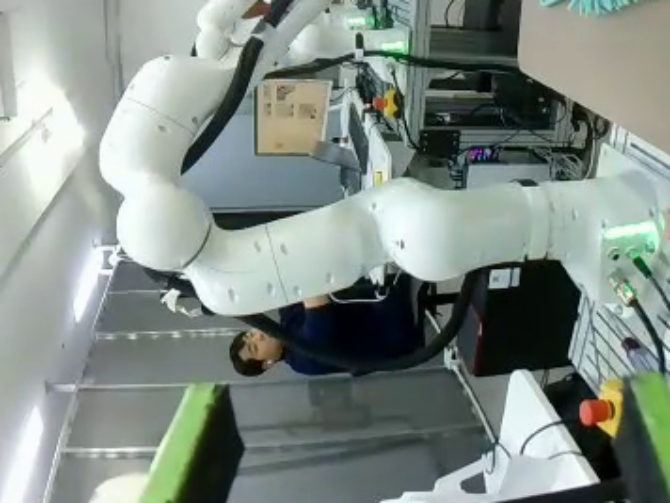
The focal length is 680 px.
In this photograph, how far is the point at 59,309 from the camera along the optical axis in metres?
4.421

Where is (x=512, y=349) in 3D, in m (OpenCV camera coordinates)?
(0.651, 0.368, 2.437)

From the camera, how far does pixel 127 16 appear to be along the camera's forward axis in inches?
253.00

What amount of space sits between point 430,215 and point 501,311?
1.668m

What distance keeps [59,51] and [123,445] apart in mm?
2841

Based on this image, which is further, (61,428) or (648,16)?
(61,428)

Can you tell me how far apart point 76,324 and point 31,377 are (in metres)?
0.967

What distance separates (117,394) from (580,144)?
344.9 centimetres

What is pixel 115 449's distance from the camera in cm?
400.7

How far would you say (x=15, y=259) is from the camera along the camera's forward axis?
3724 millimetres

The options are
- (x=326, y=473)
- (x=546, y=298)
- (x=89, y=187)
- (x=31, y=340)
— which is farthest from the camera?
(x=89, y=187)

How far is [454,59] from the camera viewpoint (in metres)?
2.275

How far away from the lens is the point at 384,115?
2.594m

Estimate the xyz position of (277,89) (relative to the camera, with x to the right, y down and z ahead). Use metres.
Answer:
(-0.289, -0.784, 3.246)

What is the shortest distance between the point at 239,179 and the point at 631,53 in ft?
13.935

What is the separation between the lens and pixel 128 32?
6.458m

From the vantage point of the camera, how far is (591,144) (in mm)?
2445

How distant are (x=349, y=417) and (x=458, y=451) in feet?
2.713

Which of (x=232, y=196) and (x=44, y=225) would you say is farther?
(x=232, y=196)

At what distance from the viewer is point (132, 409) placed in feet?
14.220

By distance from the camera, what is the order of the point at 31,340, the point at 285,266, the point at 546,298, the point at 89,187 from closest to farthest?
the point at 285,266, the point at 546,298, the point at 31,340, the point at 89,187

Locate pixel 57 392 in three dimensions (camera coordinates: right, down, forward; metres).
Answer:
(-1.806, 0.923, 4.105)

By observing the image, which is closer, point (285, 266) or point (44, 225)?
point (285, 266)
